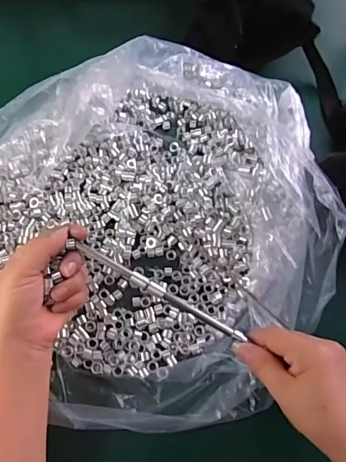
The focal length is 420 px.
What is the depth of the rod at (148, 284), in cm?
40.8
